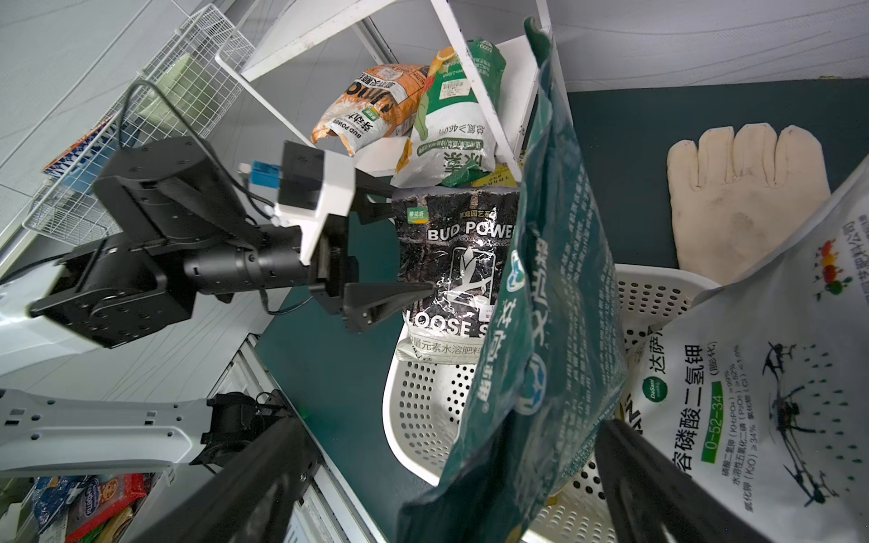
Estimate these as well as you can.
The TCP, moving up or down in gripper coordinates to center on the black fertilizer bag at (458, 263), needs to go 38 mm down.
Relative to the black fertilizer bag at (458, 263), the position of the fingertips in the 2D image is lower.
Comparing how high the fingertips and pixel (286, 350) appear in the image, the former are lower.
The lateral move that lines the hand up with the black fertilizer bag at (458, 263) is 13 mm to the right.
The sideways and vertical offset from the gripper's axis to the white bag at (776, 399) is 180 mm to the right and 47 mm down.
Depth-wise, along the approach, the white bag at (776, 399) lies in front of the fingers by 56 mm.
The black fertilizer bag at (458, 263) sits 285 mm from the camera.
